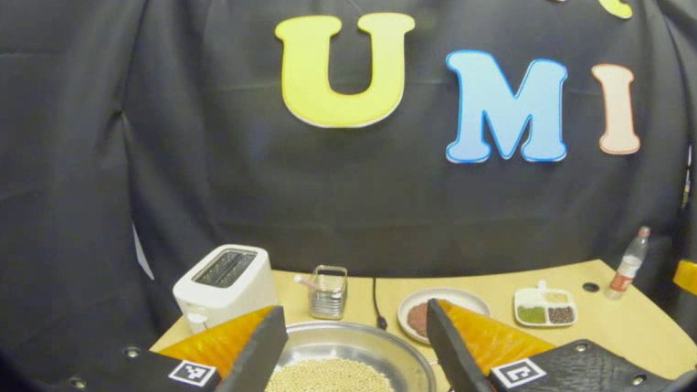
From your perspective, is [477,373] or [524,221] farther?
[524,221]

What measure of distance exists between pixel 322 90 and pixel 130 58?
733mm

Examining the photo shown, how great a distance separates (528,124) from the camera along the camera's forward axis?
27.10 inches

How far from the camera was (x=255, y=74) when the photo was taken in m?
0.696

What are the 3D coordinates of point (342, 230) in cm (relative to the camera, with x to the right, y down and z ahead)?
(-1.8, 11.2, 82.2)

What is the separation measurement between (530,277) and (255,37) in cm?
115.6

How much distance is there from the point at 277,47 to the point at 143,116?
1.671 ft

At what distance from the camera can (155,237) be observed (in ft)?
2.829

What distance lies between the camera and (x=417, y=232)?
0.811 meters

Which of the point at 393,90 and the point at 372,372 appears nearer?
the point at 372,372

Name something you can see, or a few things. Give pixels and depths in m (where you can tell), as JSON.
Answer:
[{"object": "wire holder", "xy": [326, 291]}, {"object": "white toaster", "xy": [223, 283], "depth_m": 0.499}, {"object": "shiny steel pot", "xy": [345, 390]}]

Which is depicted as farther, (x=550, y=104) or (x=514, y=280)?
(x=514, y=280)

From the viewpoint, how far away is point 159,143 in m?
0.767

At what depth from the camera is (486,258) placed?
82.3 centimetres

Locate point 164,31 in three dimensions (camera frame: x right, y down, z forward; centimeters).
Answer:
(-61.1, -58.0, 66.1)

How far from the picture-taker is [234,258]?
1.967ft

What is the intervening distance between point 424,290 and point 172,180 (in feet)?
2.701

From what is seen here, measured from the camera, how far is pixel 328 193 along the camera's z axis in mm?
788
